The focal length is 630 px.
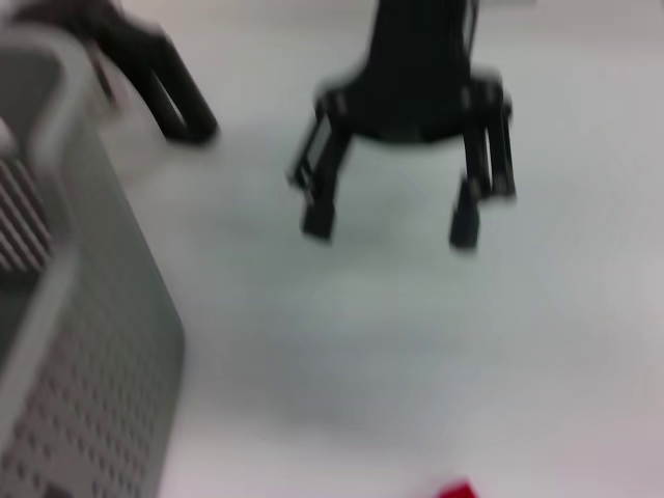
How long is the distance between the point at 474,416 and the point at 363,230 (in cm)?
14.0

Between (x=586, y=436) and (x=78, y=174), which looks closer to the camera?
(x=78, y=174)

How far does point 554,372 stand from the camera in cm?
33.6

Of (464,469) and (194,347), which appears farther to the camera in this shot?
(194,347)

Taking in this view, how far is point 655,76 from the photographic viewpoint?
0.483m

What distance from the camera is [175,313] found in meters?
0.341

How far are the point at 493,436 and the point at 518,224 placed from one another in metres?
0.143

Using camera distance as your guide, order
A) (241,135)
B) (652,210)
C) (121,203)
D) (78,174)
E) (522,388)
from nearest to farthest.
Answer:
1. (78,174)
2. (121,203)
3. (522,388)
4. (652,210)
5. (241,135)

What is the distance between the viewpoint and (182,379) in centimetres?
35.4

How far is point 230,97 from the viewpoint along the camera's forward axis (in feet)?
1.693

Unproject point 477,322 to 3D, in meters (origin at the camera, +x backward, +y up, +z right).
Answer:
(-0.360, -0.039, 0.087)

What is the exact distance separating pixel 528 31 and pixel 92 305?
1.449 ft

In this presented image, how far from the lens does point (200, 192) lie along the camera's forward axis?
1.475 feet

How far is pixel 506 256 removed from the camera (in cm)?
38.7

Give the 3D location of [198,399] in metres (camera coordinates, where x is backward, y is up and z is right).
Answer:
(-0.346, -0.080, -0.069)

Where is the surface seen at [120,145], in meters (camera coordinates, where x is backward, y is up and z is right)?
(-0.487, 0.083, -0.156)

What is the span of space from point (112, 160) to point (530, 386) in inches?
13.15

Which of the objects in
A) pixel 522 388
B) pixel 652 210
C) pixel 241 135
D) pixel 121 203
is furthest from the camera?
pixel 241 135

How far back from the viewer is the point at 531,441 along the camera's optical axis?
1.033 ft

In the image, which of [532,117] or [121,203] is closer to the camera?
[121,203]

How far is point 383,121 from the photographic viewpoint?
0.800ft

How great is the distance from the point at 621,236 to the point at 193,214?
0.276 meters

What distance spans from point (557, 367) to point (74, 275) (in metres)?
0.247
